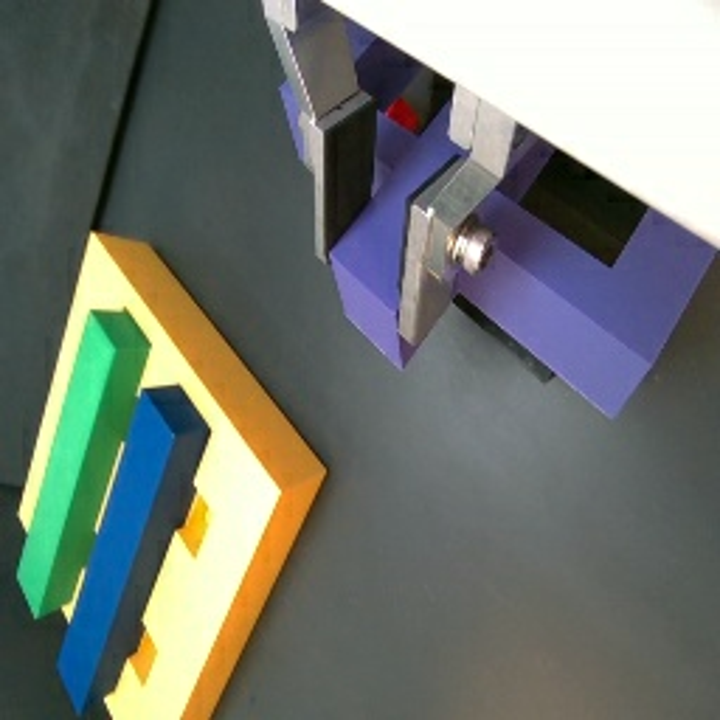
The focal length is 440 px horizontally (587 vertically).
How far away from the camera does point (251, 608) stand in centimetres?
31.6

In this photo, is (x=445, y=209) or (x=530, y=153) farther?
(x=530, y=153)

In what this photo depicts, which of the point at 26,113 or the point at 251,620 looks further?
the point at 26,113

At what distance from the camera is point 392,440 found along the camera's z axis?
0.281 m

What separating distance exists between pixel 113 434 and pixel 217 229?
0.141 meters

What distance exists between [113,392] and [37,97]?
22.8 centimetres

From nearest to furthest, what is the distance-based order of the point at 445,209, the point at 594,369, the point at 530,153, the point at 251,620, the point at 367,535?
the point at 445,209
the point at 594,369
the point at 530,153
the point at 367,535
the point at 251,620

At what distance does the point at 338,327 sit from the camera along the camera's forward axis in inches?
11.73

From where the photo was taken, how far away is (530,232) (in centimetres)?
15.1

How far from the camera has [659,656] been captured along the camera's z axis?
0.213 metres

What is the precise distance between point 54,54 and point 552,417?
1.449 feet

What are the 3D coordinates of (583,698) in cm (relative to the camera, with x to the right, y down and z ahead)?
(12.2, 13.3, 23.0)

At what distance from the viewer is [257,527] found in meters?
0.267

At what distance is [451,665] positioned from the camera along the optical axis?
265mm

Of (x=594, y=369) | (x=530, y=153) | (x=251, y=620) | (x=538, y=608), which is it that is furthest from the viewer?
(x=251, y=620)

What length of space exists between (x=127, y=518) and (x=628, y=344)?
28.9 centimetres

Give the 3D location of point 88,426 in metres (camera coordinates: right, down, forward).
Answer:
(-0.184, 0.033, 0.306)

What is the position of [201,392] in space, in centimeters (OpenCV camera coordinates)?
(-9.9, 1.4, 28.8)

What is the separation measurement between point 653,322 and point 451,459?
143mm

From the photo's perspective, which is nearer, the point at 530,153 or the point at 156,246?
the point at 530,153

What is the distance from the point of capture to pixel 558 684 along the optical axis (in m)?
0.236

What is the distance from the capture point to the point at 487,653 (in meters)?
0.254

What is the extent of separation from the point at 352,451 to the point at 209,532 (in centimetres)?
10.2
